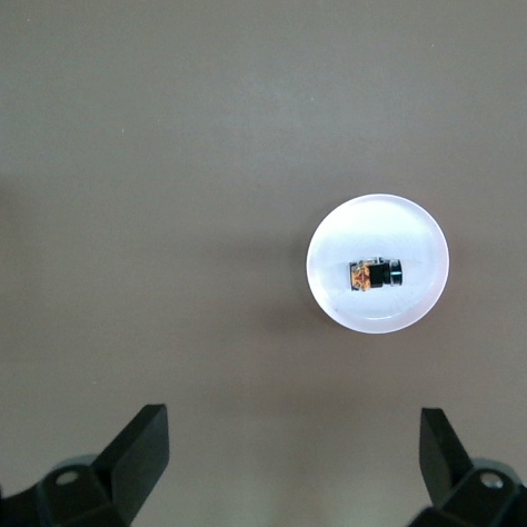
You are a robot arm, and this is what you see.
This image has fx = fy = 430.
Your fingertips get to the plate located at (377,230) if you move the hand eighty-two millimetres to the right, fifty-four millimetres up and four hundred fourteen millimetres forward.
